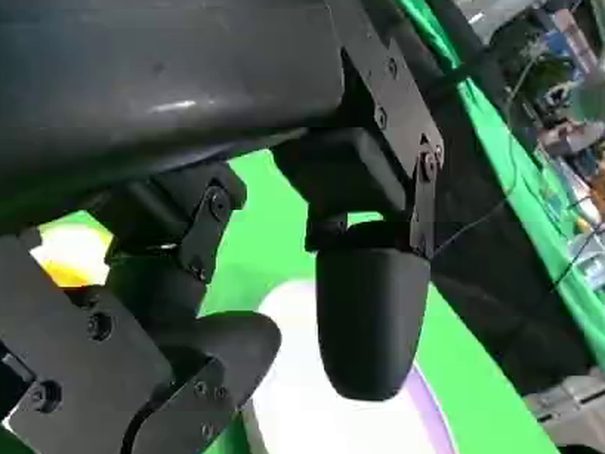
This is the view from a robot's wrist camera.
Query: Is the point at (x=561, y=243) out past 46cm from the camera?
Result: Yep
Query: Tell me if the point at (x=506, y=145) is nearer to the camera than 45cm.
Result: Nope
Query: Tell me how far it is between the point at (x=590, y=397) and the point at (x=522, y=232). (in centimetres) Leave out the unit.
Result: 34.9
